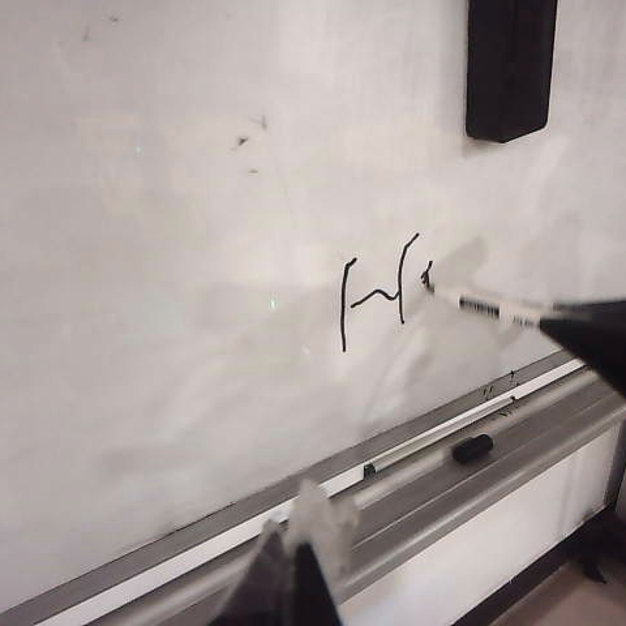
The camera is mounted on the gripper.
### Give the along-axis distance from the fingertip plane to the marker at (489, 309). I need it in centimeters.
Around 19.6 cm forward.

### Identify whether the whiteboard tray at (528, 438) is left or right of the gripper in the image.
I'd say right.

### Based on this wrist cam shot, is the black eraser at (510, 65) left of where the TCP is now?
no

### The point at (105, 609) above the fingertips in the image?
No.

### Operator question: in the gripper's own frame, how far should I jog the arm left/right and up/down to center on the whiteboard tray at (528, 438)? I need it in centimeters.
It's 16.9 cm right and 14.8 cm down in the gripper's frame.

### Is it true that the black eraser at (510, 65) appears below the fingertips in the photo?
No.

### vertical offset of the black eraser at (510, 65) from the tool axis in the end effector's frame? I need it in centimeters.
In the tool frame, the vertical correction needed to align with the black eraser at (510, 65) is 14.8 cm up.

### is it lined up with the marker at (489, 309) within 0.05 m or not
no

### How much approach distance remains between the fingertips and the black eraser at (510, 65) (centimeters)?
The black eraser at (510, 65) is 22.5 cm ahead.

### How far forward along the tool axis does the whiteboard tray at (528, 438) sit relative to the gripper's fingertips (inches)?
10.0 in along the approach axis.

